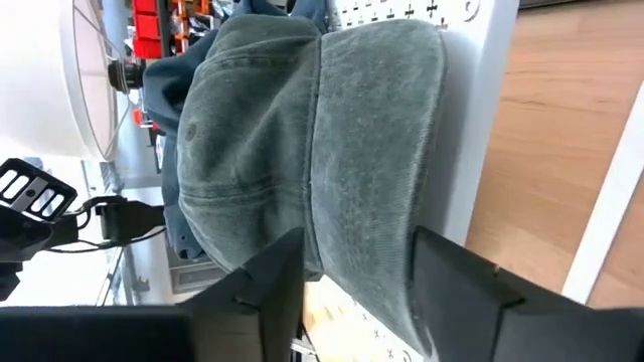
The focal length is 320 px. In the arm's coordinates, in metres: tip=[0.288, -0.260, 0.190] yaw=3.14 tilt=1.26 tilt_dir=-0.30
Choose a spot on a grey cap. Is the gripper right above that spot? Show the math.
Grey cap: pixel (309, 115)
Spot straight below the gripper: (375, 236)
Offset right in the picture ≈ -0.047 m
Offset up in the picture ≈ 0.046 m
Picture right, in the arm's axes = (cos(yaw), sin(yaw)) = (cos(3.14), sin(3.14)) = (-1.000, 0.002)
Picture up, in the arm's axes = (-sin(yaw), cos(yaw)) = (-0.002, -1.000)
Move = offset right · picture right + offset up · picture up = -0.047 · (-1.000, 0.002) + 0.046 · (-0.002, -1.000) = (0.047, -0.046) m
New position = tip + move = (0.288, -0.260) + (0.047, -0.046) = (0.335, -0.306) m
Length of the move = √(0.047² + (-0.046)²) = 0.066 m
Lined up (within 0.02 m)? 0.066 ≥ 0.02, so no
